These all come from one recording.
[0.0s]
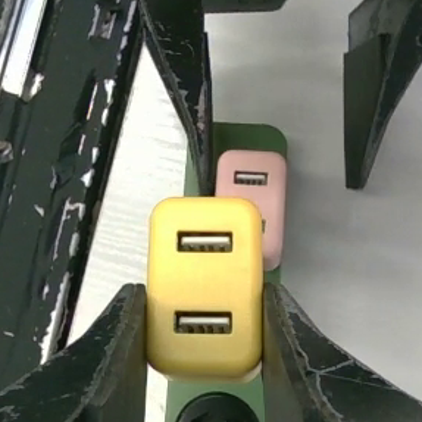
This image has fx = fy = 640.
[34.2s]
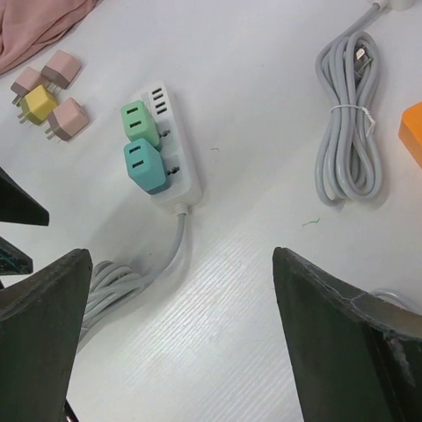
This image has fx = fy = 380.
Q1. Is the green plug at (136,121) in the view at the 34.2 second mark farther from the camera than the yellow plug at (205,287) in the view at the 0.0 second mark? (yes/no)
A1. Yes.

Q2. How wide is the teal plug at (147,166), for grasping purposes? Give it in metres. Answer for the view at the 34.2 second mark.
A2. Approx. 0.035 metres.

